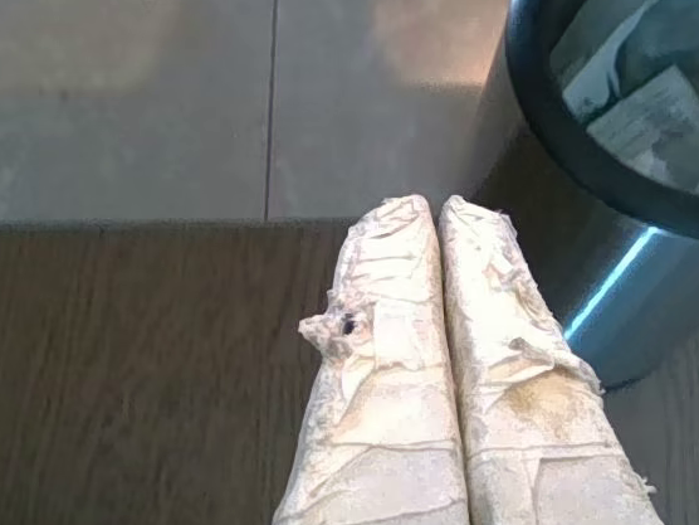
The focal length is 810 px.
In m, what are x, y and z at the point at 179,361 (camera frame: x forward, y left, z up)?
(0.709, 0.148, -0.087)

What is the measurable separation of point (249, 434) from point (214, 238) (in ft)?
0.601

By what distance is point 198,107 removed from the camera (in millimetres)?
801

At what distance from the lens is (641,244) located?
0.404 metres

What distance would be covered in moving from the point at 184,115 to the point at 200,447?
32.2 centimetres

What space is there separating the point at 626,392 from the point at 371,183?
0.294 m

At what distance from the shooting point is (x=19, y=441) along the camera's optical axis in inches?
27.13

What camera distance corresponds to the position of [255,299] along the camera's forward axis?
72.6 centimetres

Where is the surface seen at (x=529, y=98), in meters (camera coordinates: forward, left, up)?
(0.407, -0.090, 0.081)

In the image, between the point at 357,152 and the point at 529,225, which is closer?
the point at 529,225

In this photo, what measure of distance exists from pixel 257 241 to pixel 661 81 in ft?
1.228

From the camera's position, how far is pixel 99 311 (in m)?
0.727

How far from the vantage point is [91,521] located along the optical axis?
664mm

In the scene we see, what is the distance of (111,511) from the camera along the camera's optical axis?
0.666 metres

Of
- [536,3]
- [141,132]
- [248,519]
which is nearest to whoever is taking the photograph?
[536,3]

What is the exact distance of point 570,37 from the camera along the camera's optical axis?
1.518 ft

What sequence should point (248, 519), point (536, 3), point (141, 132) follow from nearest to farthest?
point (536, 3), point (248, 519), point (141, 132)

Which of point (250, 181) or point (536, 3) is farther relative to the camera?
point (250, 181)

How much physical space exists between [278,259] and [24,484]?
0.284 meters

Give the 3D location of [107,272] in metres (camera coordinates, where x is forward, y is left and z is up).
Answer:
(0.740, 0.219, -0.010)

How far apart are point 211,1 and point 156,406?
1.380ft

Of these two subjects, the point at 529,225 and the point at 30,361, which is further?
the point at 30,361

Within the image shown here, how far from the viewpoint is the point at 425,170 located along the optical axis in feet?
2.522
